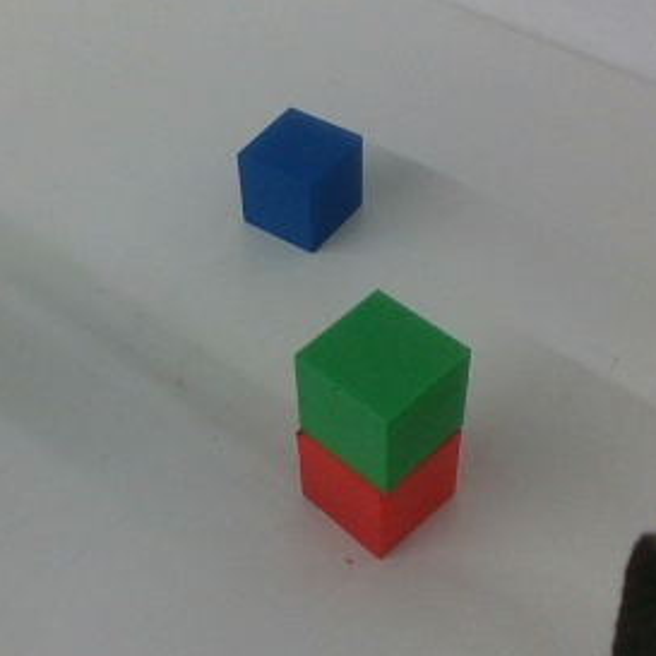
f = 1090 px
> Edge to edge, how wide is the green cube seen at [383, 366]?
About 7 cm.
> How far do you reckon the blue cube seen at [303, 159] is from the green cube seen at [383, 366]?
About 19 cm.
